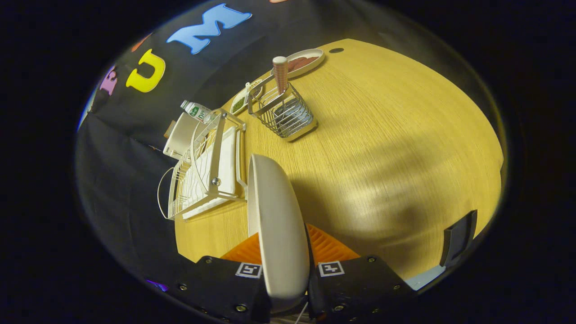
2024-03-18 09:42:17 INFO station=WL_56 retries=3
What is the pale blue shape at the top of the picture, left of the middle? A letter M
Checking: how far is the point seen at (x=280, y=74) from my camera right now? 12.2 centimetres
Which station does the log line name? WL_56
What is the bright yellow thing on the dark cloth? It is a letter U.
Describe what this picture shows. A fisheye view from a gripper holding a pale, curved object over a wooden table with a rack, a wire basket and plates, with a dark cloth and colourful letters behind.
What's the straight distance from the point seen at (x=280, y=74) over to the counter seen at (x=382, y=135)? 15.8 centimetres
